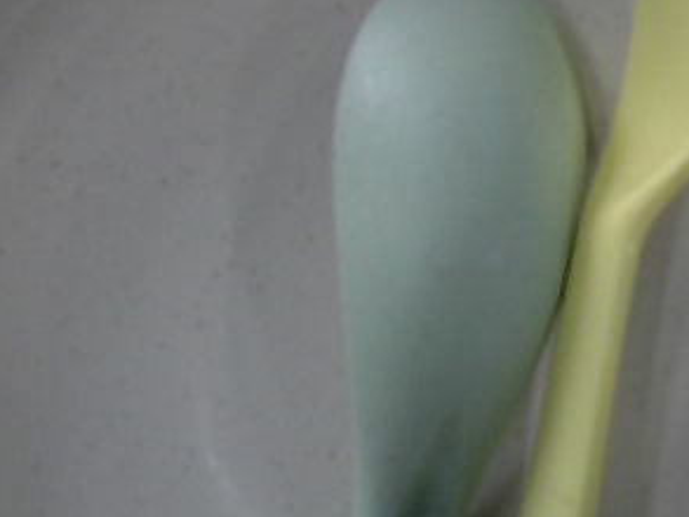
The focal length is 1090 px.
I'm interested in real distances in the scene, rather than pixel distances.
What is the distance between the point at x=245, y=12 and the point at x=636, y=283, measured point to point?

0.069 metres

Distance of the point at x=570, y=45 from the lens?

0.154 metres

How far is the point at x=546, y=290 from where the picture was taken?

0.149 metres

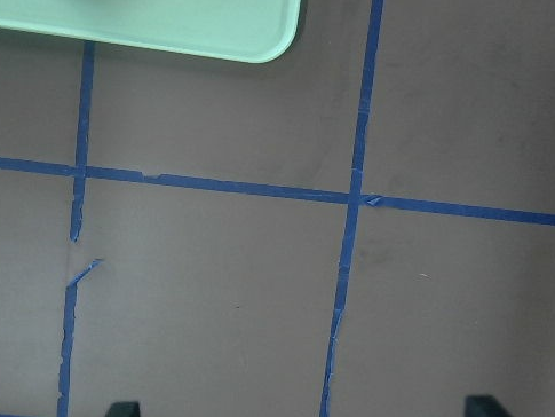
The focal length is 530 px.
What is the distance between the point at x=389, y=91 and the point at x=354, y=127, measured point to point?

0.044 metres

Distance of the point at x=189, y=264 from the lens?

0.474 metres

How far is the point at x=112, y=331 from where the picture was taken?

0.476 metres

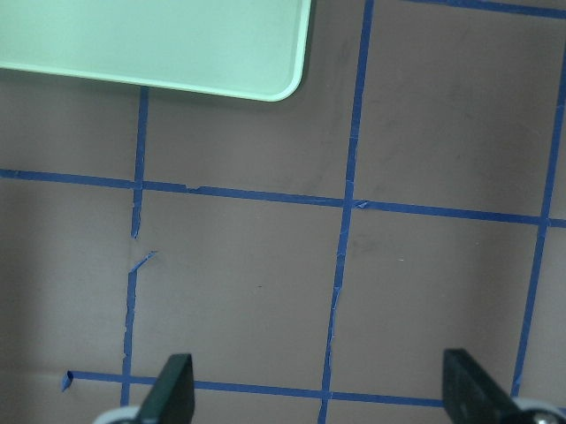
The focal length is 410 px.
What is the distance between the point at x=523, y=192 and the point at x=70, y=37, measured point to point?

0.548 metres

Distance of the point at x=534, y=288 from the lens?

0.496 metres

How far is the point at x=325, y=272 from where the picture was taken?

0.488 metres

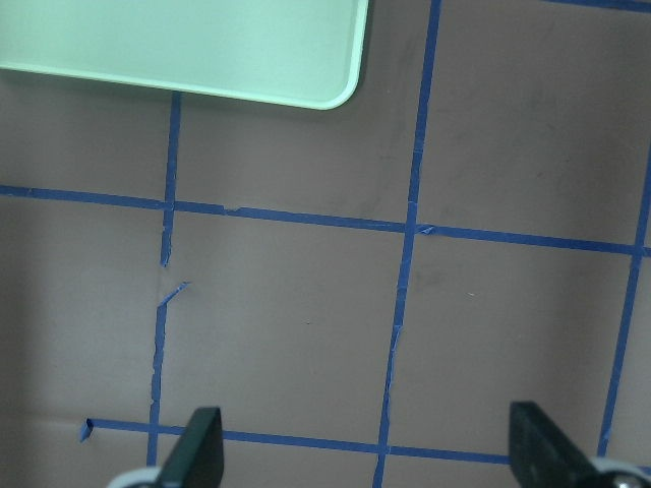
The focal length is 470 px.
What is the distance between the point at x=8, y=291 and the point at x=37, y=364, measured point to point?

0.081 metres

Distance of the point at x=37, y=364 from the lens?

0.488 metres

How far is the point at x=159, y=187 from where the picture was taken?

0.471 metres

